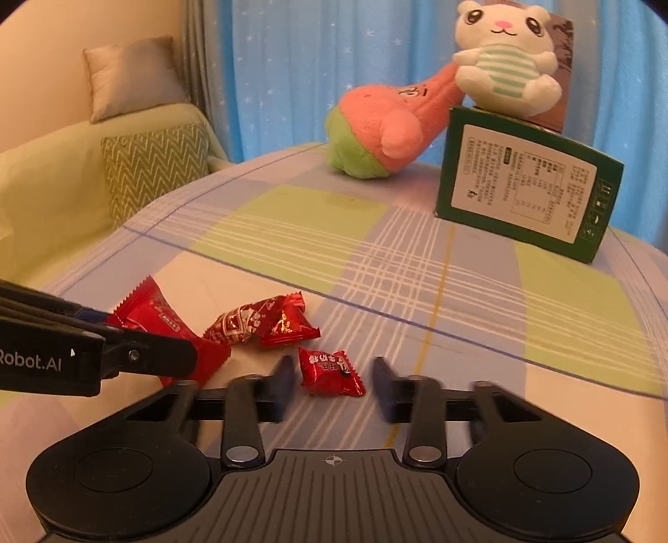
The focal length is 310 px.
Out of the small red candy and the glossy green box, closest to the camera is the small red candy.
To grasp the small red candy, the gripper must open about 2.4 cm.
